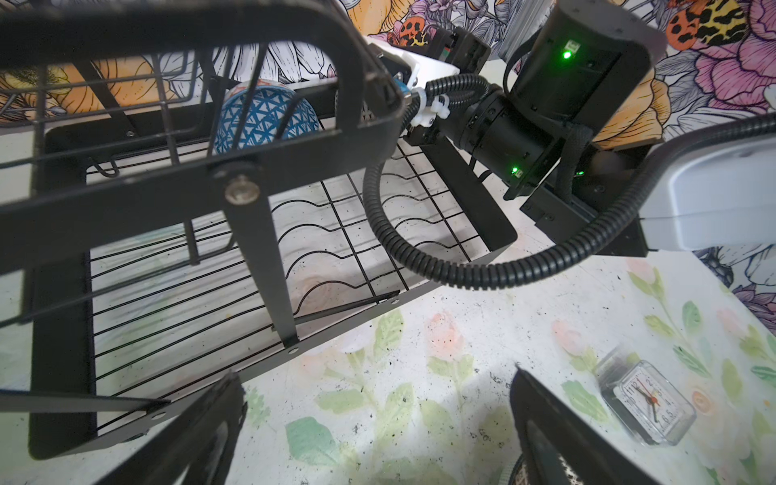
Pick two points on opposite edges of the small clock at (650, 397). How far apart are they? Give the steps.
Actual span ~ 6.4 cm
Edge pixels: (624, 424), (668, 380)
Apparent span = sqrt((668 - 624)**2 + (424 - 380)**2) = 62 px
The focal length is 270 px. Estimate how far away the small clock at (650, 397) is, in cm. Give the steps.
Depth = focal length * actual span / apparent span = 270 * 6.4 / 62 = 27.9 cm
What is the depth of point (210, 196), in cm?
6.9
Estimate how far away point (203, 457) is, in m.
0.077
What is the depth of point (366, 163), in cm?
8.9
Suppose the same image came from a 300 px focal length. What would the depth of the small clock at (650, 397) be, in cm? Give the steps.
Depth = focal length * actual span / apparent span = 300 * 6.4 / 62 = 31.0 cm
